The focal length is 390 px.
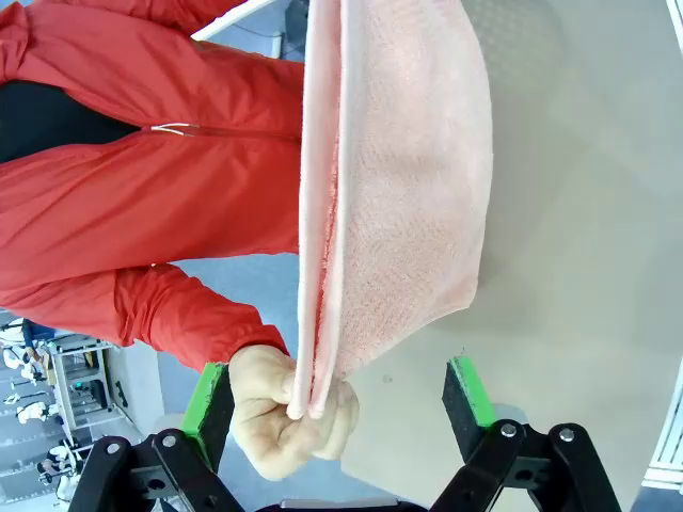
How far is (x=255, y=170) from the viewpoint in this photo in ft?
1.906

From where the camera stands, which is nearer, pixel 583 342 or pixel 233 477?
pixel 583 342

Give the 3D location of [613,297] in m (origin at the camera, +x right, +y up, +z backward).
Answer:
(0.381, -0.049, -0.448)

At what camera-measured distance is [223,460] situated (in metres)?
2.687

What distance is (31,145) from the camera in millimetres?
364

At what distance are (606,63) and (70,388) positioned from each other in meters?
5.294

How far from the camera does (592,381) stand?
466 millimetres

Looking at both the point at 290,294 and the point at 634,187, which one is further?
the point at 290,294

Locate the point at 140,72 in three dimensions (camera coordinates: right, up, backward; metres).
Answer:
(-0.274, 0.260, -0.436)

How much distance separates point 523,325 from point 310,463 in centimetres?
197.2

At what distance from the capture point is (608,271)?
1.479 ft

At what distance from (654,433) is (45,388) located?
515.5 centimetres

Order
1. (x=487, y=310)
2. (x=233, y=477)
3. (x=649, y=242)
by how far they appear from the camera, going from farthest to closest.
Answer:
(x=233, y=477) > (x=487, y=310) > (x=649, y=242)

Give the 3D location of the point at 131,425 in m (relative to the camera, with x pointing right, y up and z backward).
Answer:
(-2.418, -1.885, -3.759)

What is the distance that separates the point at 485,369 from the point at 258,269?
5.936 ft

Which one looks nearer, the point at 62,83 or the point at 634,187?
the point at 62,83

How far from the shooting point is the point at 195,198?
52.3cm

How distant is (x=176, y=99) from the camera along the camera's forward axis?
0.475 m

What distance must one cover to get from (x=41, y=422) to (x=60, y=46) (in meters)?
5.006

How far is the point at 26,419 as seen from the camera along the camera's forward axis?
3220 millimetres

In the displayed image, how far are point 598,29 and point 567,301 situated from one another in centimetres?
41.8

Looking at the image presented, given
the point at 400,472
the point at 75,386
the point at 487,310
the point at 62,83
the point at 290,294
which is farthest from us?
the point at 75,386

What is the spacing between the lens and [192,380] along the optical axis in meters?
2.800
